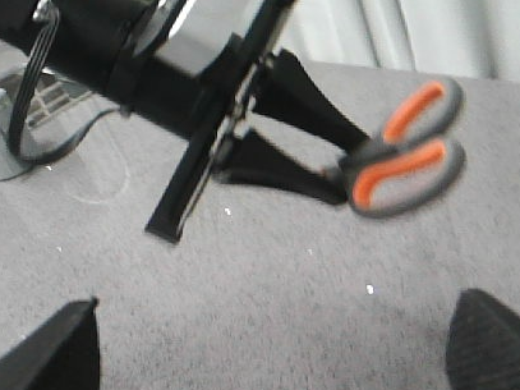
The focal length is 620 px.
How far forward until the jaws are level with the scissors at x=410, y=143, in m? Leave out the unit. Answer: 0.208
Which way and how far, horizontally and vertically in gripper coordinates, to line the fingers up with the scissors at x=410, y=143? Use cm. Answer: right: 7.1 and down: 3.1
